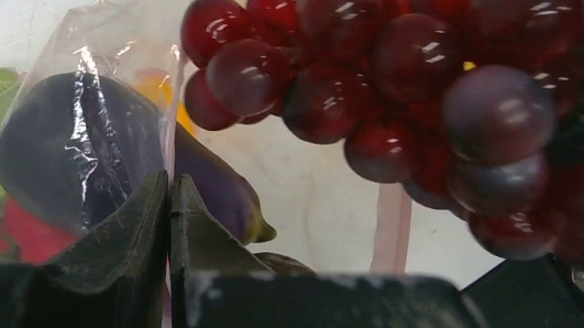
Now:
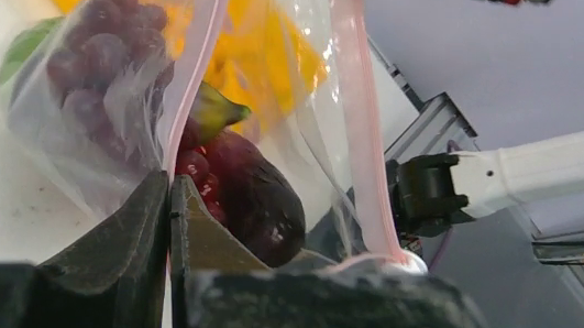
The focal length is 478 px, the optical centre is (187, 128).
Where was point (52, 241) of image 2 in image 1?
hidden
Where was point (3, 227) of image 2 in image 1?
hidden
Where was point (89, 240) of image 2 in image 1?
on the gripper
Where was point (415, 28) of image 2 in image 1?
out of view
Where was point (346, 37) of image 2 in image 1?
moved
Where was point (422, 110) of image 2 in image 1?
out of view
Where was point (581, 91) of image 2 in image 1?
out of view
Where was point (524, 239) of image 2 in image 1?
out of view
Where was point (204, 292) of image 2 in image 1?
on the gripper
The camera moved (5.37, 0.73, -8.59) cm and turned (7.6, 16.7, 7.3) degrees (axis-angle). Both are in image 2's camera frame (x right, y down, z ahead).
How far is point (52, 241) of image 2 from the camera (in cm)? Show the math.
Same point in image 1: hidden, so can't triangulate
Estimated depth ≈ 46.3 cm
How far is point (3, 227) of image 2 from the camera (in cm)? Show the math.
Same point in image 1: hidden, so can't triangulate
Estimated depth ≈ 45.0 cm
